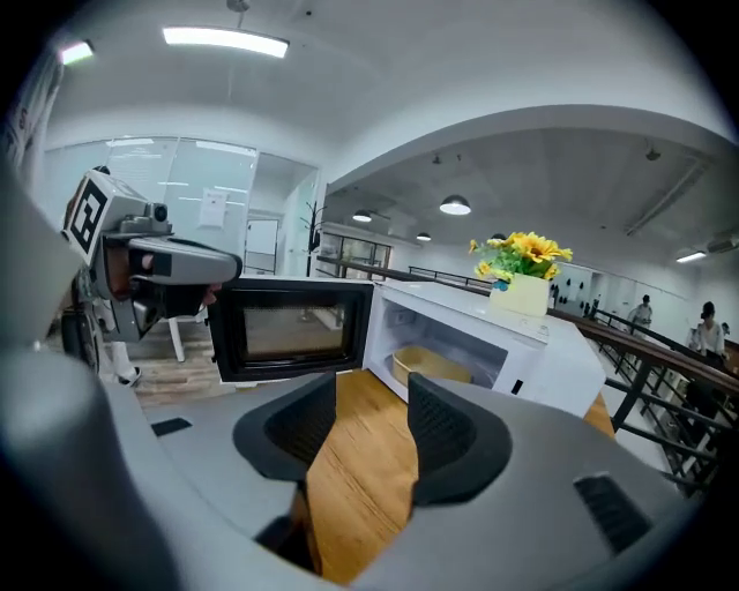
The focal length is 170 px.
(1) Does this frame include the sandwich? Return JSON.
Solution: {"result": false}
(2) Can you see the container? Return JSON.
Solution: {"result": true}
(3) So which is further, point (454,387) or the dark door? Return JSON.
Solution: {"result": "dark door"}
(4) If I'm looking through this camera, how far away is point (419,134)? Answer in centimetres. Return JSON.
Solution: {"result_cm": 127.0}
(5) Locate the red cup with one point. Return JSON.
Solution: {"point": null}
